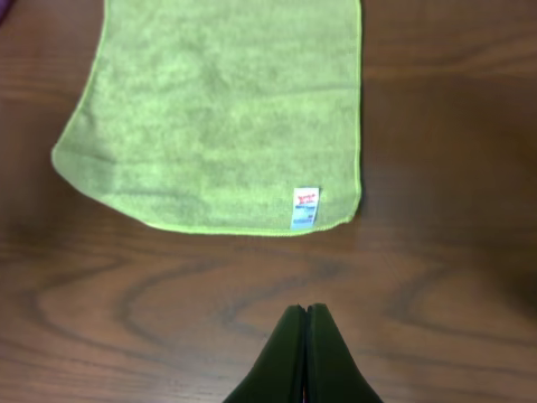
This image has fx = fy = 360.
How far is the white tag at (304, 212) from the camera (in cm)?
32.4
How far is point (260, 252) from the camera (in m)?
0.310
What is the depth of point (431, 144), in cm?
31.7
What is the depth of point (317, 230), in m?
0.289
